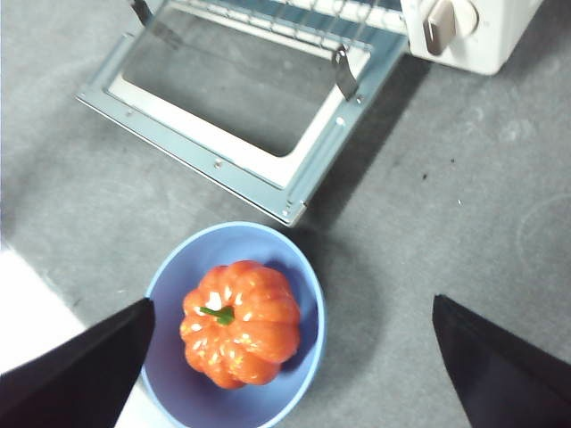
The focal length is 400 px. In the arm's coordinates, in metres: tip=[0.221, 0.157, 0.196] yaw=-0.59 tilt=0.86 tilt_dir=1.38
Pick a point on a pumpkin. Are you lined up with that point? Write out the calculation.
Pumpkin: pixel (239, 324)
Going straight down, the gripper lands at: (397, 351)
Offset right in the picture ≈ -0.085 m
Offset up in the picture ≈ 0.013 m
Picture right, in the arm's axes = (cos(yaw), sin(yaw)) = (cos(-0.59), sin(-0.59)) = (0.831, -0.556)
Picture up, in the arm's axes = (-sin(yaw), cos(yaw)) = (0.556, 0.831)
Move = offset right × picture right + offset up × picture up = -0.085 × (0.831, -0.556) + 0.013 × (0.556, 0.831) = (-0.063, 0.058) m
New position = tip + move = (0.221, 0.157) + (-0.063, 0.058) = (0.158, 0.215) m
Length of the move = √((-0.063)² + 0.058²) = 0.086 m
Lined up (within 0.02 m)? 0.086 ≥ 0.02, so no
